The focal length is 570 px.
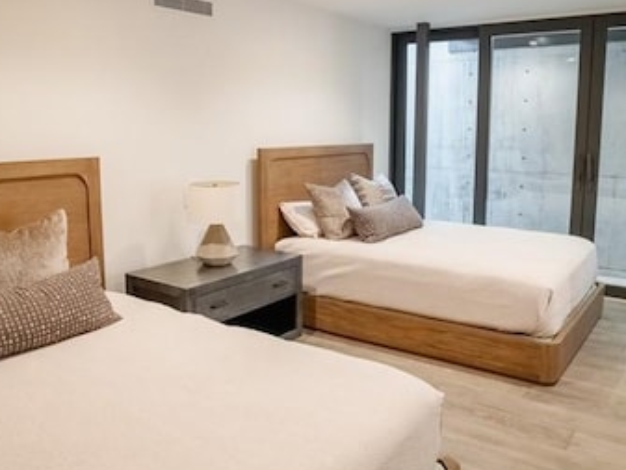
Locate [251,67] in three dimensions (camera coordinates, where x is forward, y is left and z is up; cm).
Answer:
(400, 44, 120)

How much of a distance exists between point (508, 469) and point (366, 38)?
13.2 feet

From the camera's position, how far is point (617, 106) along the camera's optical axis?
4.81 metres

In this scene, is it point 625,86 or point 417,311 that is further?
point 625,86

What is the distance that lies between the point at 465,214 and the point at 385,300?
7.54 feet

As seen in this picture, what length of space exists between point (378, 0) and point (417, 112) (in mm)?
1424

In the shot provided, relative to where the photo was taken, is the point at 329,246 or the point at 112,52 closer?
the point at 112,52

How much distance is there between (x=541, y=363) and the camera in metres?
3.28

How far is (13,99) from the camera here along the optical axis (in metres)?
2.69

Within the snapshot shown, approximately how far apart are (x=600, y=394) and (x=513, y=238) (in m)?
1.42

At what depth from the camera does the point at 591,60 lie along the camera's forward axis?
480cm

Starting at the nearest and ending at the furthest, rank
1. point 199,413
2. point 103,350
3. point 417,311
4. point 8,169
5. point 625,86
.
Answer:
1. point 199,413
2. point 103,350
3. point 8,169
4. point 417,311
5. point 625,86

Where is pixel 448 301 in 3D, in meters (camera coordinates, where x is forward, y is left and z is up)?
(3.57, -0.83, -0.41)

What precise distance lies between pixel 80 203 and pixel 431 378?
221cm

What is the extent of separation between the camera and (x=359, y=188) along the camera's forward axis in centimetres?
464

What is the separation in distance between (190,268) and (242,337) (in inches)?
46.4

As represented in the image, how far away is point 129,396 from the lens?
1776 mm

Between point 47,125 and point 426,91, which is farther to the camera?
point 426,91

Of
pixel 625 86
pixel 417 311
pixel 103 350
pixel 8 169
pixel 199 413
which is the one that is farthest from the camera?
pixel 625 86

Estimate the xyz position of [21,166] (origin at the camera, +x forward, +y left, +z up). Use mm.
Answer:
(2693, 1402, 333)

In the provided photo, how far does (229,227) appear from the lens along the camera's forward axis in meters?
3.97

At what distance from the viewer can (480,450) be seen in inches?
106

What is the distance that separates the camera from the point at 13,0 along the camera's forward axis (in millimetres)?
2625
